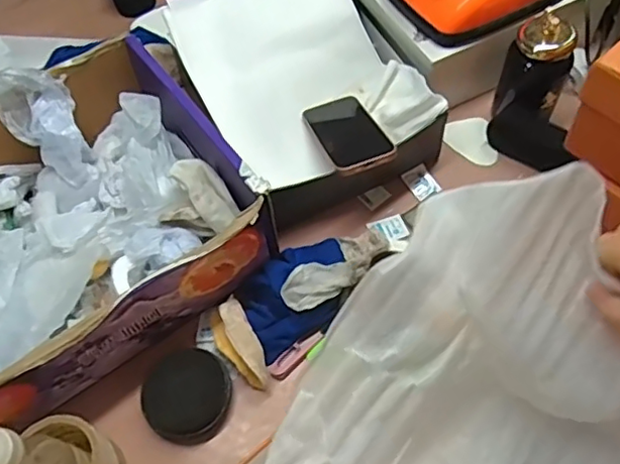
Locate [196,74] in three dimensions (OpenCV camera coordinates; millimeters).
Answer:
(-149, -207, 809)

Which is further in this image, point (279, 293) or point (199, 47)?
point (199, 47)

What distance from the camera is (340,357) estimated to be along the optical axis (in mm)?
429

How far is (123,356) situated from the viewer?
2.186 ft

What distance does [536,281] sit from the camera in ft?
1.35

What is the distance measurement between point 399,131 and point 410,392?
40.3 cm

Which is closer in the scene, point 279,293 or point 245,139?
point 279,293

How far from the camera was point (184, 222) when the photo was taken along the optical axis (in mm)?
696

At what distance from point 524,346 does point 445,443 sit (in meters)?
0.10

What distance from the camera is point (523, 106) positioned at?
778mm

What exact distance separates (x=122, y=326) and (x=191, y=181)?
16.9cm

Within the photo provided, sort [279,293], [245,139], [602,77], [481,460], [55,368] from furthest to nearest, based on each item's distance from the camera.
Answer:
[245,139] > [279,293] > [55,368] > [481,460] > [602,77]

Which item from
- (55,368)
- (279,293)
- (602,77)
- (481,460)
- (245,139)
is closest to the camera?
(602,77)

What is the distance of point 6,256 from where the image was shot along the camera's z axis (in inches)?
28.23

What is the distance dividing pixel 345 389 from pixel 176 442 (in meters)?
0.29

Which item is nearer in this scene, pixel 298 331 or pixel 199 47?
pixel 298 331

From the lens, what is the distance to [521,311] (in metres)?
0.41

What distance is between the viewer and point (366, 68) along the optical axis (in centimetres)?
79.8

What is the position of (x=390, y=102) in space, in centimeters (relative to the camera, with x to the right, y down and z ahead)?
(10.0, -16.1, 76.3)

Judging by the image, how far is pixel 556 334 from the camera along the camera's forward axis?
42.0 centimetres

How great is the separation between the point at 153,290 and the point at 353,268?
0.23m

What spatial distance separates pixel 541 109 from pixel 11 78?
630 mm

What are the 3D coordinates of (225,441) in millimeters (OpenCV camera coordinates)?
(-88, 218, 644)
